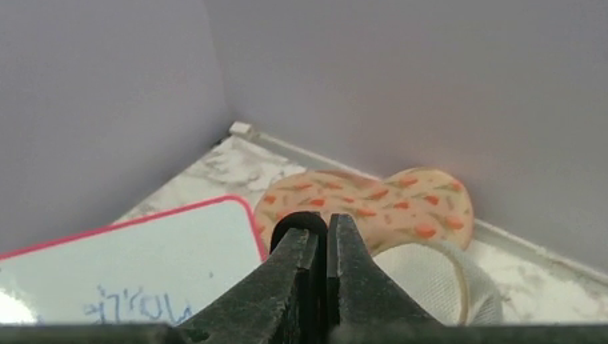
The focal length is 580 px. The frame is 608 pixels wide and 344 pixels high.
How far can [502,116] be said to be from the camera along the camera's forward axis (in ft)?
2.37

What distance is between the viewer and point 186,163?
3.554 ft

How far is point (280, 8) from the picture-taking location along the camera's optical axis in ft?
2.87

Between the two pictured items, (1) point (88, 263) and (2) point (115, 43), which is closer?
(1) point (88, 263)

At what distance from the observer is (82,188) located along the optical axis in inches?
36.44

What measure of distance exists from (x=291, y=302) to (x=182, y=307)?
0.58 m

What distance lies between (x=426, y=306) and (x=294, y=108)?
1.519 feet

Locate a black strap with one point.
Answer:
[302, 227]

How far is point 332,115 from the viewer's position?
3.080 feet

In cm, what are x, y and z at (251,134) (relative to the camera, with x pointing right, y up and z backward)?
(-9.5, 7.1, -107.8)

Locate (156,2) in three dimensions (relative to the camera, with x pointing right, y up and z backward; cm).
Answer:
(-22.8, 26.6, -91.4)

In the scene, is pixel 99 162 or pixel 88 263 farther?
pixel 99 162

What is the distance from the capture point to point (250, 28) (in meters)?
0.95

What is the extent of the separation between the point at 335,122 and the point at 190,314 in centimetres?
41.9

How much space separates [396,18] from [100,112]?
0.47m

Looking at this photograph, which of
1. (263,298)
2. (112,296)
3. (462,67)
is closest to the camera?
(263,298)

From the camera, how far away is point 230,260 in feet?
2.21

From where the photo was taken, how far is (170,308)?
2.120 feet
